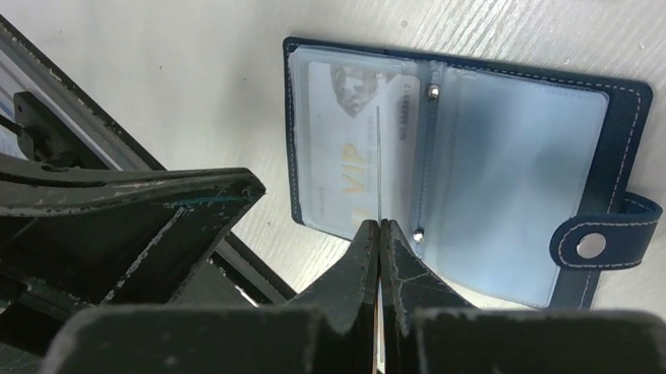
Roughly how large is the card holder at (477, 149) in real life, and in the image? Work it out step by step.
Real size ≈ 16.6 cm
Opposite edges: (288, 154), (654, 203)
Apparent size = √((654 − 288)² + (203 − 154)²) = 369 px
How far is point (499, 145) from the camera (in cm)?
17.0
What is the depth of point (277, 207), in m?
0.27
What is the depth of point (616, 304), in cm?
18.0
